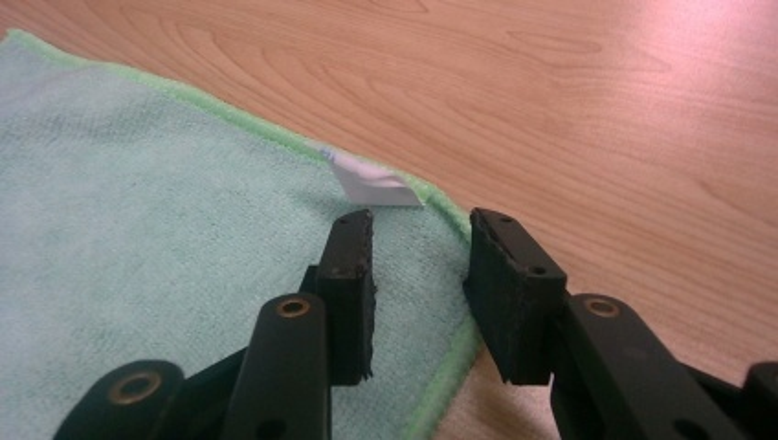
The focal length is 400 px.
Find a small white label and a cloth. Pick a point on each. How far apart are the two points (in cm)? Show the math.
Small white label: pixel (371, 182), depth ≈ 10.7 cm
Cloth: pixel (136, 239), depth ≈ 12.8 cm
Offset across the image ≈ 7.9 cm
Depth offset = 12.8 - 10.7 = 2.1 cm
Straight-line distance = √(offset across the image² + depth offset²) = √(7.9² + 2.1²) = 8.2 cm
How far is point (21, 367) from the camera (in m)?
0.110
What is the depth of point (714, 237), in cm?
11.1
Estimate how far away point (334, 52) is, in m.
0.166
